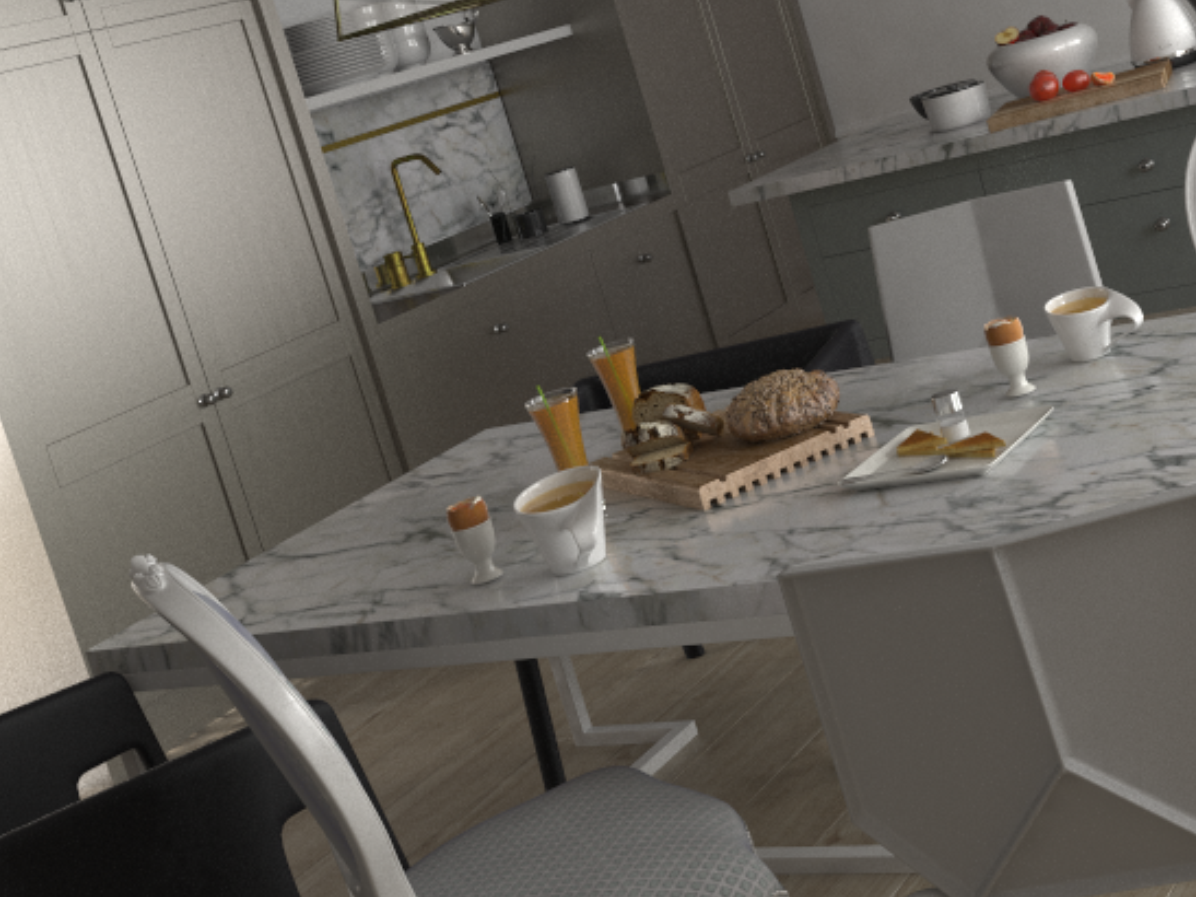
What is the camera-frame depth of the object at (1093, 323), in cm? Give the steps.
Edges: (1061, 343), (1136, 303)
Actual size parallel to the image plane ≈ 11.5 cm
Apparent size = √((1136 − 1061)² + (343 − 303)²) = 85 px
Focal length ≈ 1940 px
Depth = focal length × actual size / apparent size = 1940 × 11.5 / 85 = 262.5 cm
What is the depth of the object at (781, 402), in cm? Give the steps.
Edges: (724, 422), (838, 386)
Actual size parallel to the image plane ≈ 15.8 cm
Apparent size = √((838 − 724)² + (422 − 386)²) = 120 px
Depth = focal length × actual size / apparent size = 1940 × 15.8 / 120 = 255.4 cm
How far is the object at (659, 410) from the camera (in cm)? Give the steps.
Edges: (632, 409), (705, 409)
Actual size parallel to the image plane ≈ 10.2 cm
Apparent size = 705 − 632 = 73 px
Depth = focal length × actual size / apparent size = 1940 × 10.2 / 73 = 271.1 cm
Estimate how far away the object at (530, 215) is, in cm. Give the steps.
Edges: (489, 220), (585, 194)
Actual size parallel to the image plane ≈ 29.7 cm
Apparent size = √((585 − 489)² + (220 − 194)²) = 99 px
Depth = focal length × actual size / apparent size = 1940 × 29.7 / 99 = 582.0 cm
